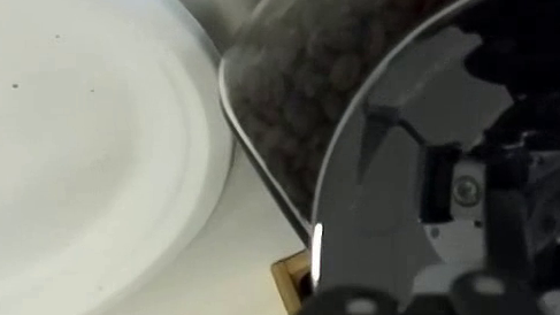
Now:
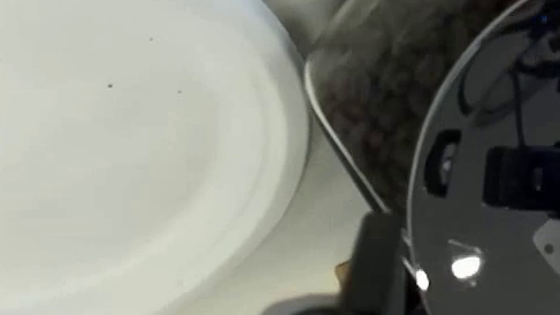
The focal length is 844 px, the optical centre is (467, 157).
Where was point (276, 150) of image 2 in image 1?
[199, 150]
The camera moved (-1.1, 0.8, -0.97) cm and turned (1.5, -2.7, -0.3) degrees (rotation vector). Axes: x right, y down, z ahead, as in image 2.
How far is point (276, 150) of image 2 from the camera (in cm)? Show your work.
In image 1: (199, 150)
Lens distortion: small
With the camera's turn undone = (199, 150) rotated by (-1.5, 2.7, 0.3) degrees = (242, 171)
Disparity in x = 242 - 276 = -34 px
Pixels from centre = 242 - 467 = -225 px
Depth = (focal length * move right - pixels from centre * move ahead) / disparity = (844 * (-1.1) - (-225) * (-0.97)) / (-34) = (-928.4 - 218.25) / (-34) = -1146.65 / (-34) = 33.7 cm
